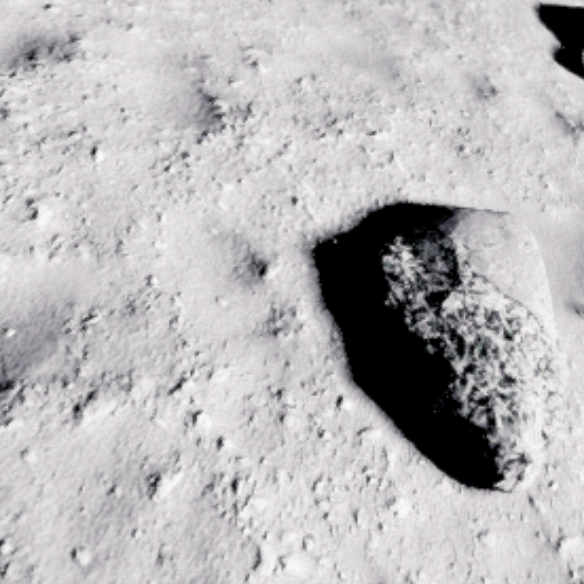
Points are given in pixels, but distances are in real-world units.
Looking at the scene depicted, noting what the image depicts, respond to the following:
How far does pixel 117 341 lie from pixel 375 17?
16.3ft

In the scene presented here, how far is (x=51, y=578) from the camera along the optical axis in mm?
2820

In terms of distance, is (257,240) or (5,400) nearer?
(5,400)

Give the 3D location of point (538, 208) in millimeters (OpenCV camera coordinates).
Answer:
(2111, -700, 5530)

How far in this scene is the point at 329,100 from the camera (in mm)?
5405

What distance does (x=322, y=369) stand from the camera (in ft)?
12.3

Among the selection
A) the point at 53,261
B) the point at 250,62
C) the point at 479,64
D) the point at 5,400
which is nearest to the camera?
the point at 5,400

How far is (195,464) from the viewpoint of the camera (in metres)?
3.22

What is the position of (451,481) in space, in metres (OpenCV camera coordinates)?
(0.83, 0.92, 3.59)

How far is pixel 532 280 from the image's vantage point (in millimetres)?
4410

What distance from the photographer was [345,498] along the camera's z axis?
11.0 feet

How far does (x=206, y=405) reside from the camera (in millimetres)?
3403

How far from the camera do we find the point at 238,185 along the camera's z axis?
14.4 feet

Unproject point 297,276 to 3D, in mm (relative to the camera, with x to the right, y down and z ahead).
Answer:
(52, -115, 4085)

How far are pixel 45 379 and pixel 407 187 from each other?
9.27 ft

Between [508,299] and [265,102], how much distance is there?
233cm

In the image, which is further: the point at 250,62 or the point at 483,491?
the point at 250,62

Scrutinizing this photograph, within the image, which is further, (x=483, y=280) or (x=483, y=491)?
(x=483, y=280)

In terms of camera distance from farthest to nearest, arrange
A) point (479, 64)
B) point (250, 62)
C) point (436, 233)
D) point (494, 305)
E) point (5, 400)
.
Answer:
point (479, 64), point (250, 62), point (436, 233), point (494, 305), point (5, 400)

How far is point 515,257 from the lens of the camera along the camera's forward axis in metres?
4.45

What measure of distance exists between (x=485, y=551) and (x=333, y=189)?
240cm

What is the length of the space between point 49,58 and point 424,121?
2973 mm

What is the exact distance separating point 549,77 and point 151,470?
669cm
